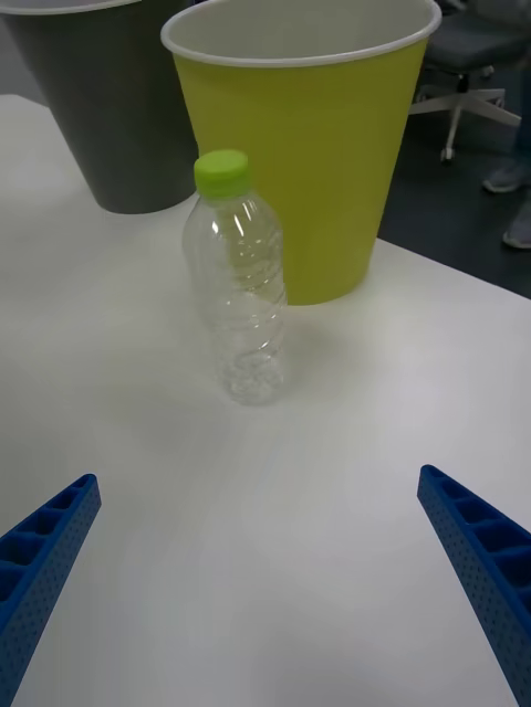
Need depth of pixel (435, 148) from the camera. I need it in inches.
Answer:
Roughly 84.7 inches.
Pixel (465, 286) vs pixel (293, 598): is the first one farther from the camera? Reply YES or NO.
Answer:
YES.
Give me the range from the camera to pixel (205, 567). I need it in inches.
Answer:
Roughly 11.7 inches.
